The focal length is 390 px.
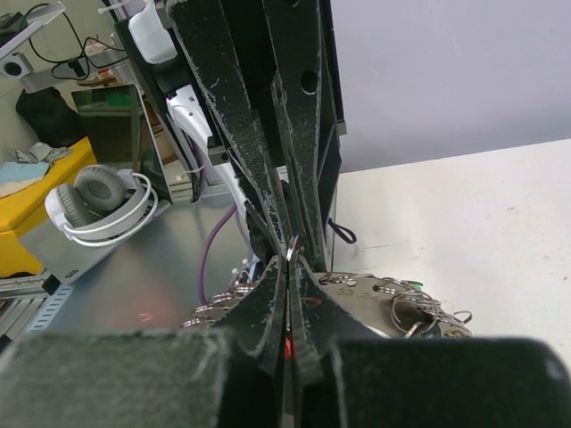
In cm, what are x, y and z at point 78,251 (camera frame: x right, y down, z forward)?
(-38.6, 6.9, 72.4)

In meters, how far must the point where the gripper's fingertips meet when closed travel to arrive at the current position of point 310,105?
0.062

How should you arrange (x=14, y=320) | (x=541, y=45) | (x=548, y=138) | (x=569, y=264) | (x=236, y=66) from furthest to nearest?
(x=548, y=138) → (x=14, y=320) → (x=541, y=45) → (x=569, y=264) → (x=236, y=66)

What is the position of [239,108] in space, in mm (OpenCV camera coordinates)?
(-18, -41, 150)

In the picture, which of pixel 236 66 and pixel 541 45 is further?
pixel 541 45

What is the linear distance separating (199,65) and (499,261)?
0.457 m

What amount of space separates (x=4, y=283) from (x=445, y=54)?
2.947 feet

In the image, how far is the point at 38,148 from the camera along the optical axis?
268.3cm

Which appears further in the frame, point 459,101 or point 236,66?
point 459,101

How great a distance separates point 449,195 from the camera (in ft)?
1.947

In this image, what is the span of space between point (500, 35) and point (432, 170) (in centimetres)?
23.4

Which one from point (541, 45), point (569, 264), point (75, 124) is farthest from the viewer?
point (75, 124)

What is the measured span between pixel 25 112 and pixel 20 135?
164 mm

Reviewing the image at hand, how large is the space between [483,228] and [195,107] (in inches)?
16.20

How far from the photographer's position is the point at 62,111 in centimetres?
267.6

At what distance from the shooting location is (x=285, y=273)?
0.121 metres

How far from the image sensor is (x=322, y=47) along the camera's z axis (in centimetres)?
15.5

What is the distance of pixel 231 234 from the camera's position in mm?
674

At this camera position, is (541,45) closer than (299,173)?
No

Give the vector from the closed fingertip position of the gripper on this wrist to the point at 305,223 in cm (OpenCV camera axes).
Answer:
(0.7, -1.5, 0.4)

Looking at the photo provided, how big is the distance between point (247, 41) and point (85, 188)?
75.7 centimetres

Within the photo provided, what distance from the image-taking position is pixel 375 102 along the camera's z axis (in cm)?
71.1

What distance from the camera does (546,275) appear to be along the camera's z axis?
439mm

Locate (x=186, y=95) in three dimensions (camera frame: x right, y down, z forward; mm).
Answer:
(-122, -147, 481)

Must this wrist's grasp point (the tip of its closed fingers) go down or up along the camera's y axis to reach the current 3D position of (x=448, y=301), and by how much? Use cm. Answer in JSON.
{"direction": "down", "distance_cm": 8.4}

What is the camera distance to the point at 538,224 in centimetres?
50.0

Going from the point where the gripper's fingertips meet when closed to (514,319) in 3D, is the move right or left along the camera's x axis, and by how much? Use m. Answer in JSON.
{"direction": "right", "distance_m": 0.245}
